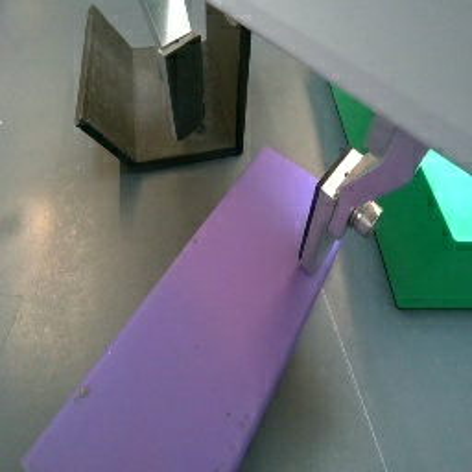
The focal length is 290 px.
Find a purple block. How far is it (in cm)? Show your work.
Position in the image: (187, 384)
Opposite edges: (142, 302), (268, 399)
Size in the image = √((268 − 142)² + (399 − 302)²) = 159 px
Real size ≈ 6.2 cm
Distance from the camera = focal length × real size ÷ size in the image = 290 × 6.2 ÷ 159 = 11.3 cm
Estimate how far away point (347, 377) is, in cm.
14.3
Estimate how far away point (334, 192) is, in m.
0.111
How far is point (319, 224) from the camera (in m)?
0.121
